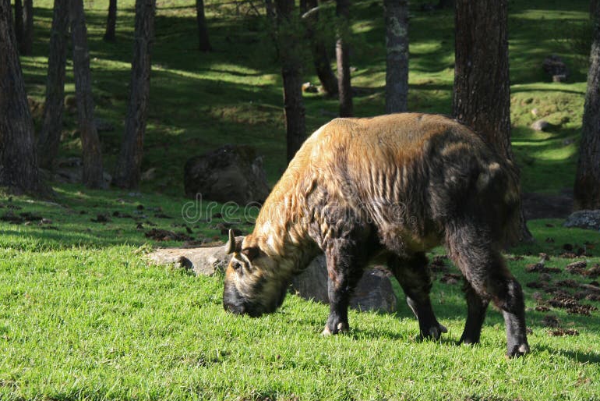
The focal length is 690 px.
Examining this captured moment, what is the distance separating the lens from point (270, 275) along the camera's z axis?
27.1 ft

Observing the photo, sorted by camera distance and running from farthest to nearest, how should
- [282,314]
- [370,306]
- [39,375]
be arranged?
[370,306]
[282,314]
[39,375]

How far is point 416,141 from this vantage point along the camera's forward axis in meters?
7.35

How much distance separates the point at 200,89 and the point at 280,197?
3155 cm

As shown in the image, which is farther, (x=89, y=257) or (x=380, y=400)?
(x=89, y=257)

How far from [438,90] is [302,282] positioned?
1184 inches

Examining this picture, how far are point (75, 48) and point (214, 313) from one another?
673 inches

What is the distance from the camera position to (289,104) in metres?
23.9

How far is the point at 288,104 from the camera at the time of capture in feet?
78.5

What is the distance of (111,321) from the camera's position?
7.62 metres

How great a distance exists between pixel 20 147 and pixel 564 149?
2405cm

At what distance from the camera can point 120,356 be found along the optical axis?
6563 mm

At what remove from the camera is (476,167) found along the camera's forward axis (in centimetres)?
704

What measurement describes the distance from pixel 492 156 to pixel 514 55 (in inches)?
1452

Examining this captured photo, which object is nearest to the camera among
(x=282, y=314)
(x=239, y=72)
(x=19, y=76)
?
(x=282, y=314)

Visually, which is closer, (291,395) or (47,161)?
(291,395)

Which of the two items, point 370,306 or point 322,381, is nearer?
point 322,381

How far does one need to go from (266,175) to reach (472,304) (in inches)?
820

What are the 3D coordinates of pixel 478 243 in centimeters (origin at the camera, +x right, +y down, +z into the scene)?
(179, 43, 691)

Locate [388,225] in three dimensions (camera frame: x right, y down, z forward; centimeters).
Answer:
(95, 26, 741)

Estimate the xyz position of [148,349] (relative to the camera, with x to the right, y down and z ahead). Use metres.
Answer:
(-1.48, 1.45, 6.74)

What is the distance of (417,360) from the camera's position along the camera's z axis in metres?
6.87

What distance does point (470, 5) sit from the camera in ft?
50.1
